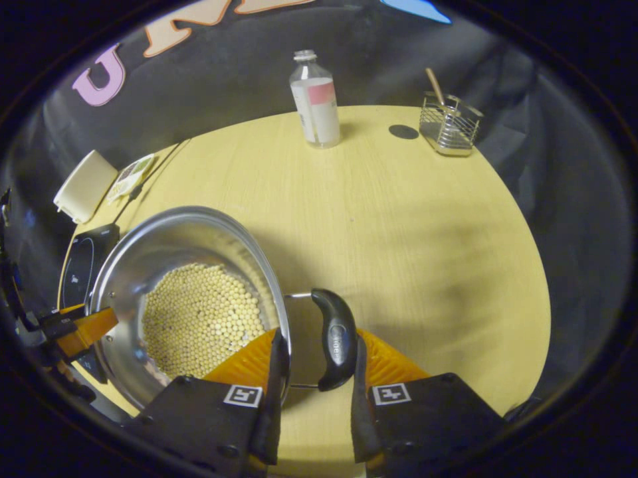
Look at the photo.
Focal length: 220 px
Prompt: What depth would a depth sensor at the camera report for pixel (x=425, y=160)? [mm]
Response: Roughly 295 mm

Prompt: From where this photo was taken, how far away is pixel (x=454, y=315)? [mm]
Response: Roughly 182 mm

Prompt: How far away does pixel (x=492, y=230) sit from the point where this was shot? [mm]
Response: Roughly 224 mm

Prompt: Compute the depth of pixel (x=339, y=108) in camera coordinates. [mm]
Response: Roughly 404 mm

